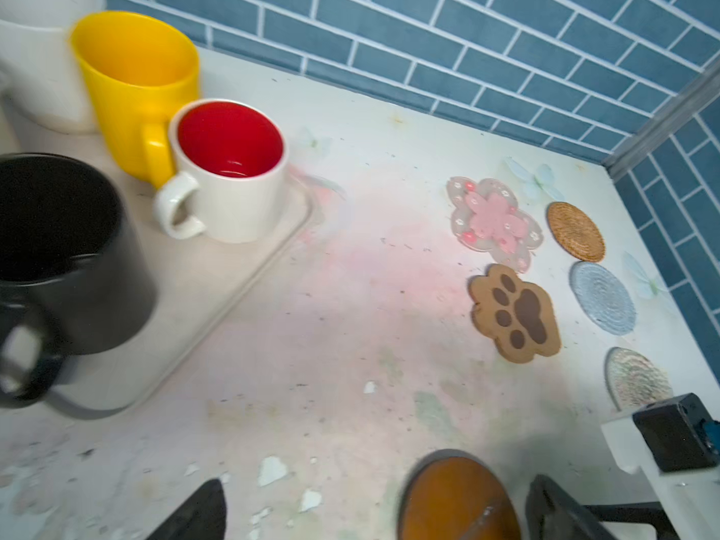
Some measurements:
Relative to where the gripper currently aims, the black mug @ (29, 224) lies 8.9 inches left and 0.8 inches up.
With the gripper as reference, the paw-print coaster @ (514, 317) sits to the right.
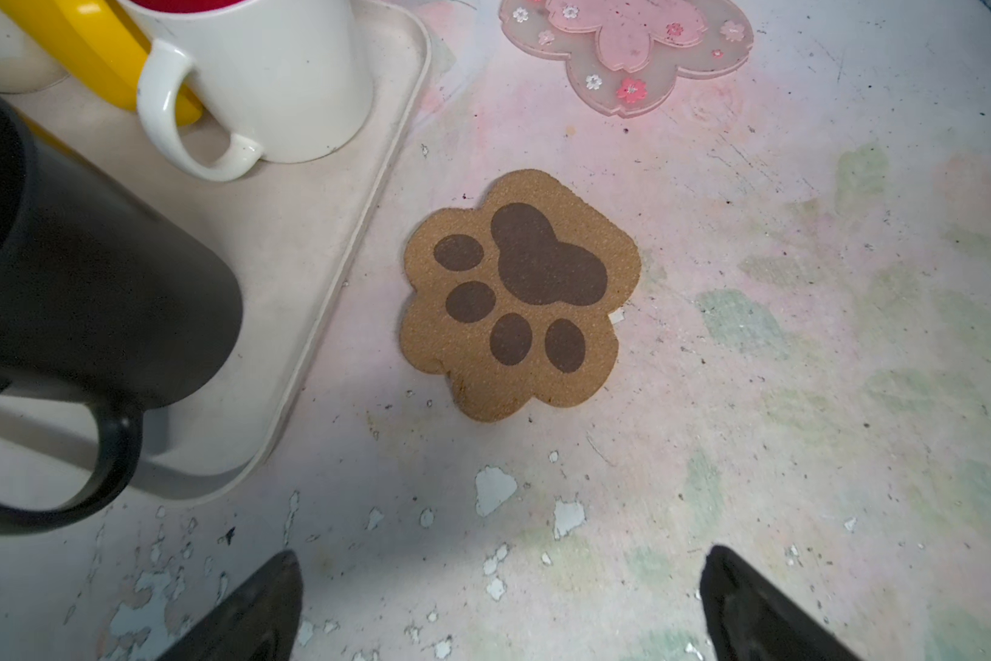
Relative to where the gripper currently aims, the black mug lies 5.1 inches left and 1.4 inches up.
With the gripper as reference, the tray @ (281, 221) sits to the left.
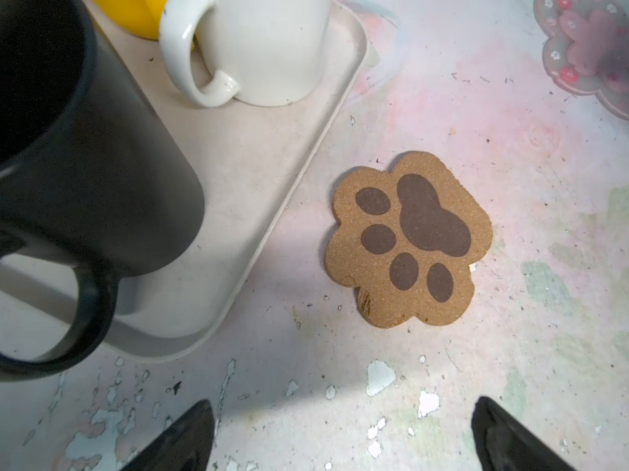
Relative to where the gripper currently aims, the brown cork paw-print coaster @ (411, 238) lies 1.9 inches right and 0.4 inches up.
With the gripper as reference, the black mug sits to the left.
